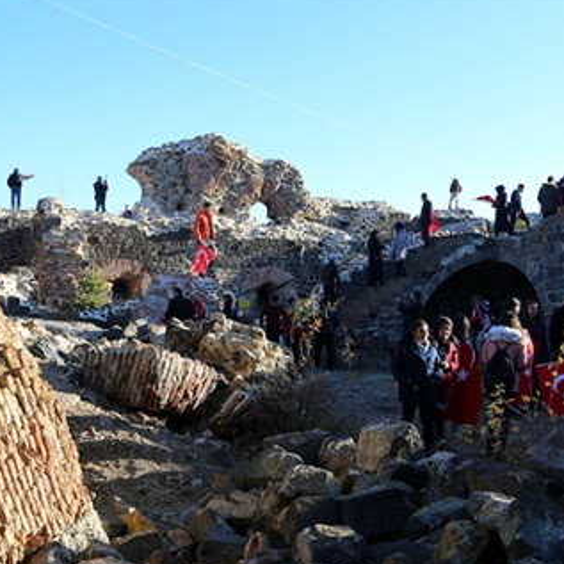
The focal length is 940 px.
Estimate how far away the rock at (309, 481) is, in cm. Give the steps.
Edges: (278, 488), (339, 483)
Actual span ≈ 35.5 cm
Span in the image = sqrt((339 - 278)^2 + (488 - 483)^2) = 61 px
Distance from the camera = focal length * actual span / span in the image = 940 * 35.5 / 61 = 547.0 cm
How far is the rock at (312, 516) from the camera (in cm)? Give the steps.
Edges: (275, 528), (340, 501)
Actual span ≈ 36.9 cm
Span in the image = sqrt((340 - 275)^2 + (528 - 501)^2) = 70 px
Distance from the camera = focal length * actual span / span in the image = 940 * 36.9 / 70 = 495.5 cm
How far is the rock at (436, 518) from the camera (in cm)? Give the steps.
Edges: (405, 529), (467, 502)
Actual span ≈ 34.2 cm
Span in the image = sqrt((467 - 405)^2 + (529 - 502)^2) = 68 px
Distance from the camera = focal length * actual span / span in the image = 940 * 34.2 / 68 = 472.8 cm
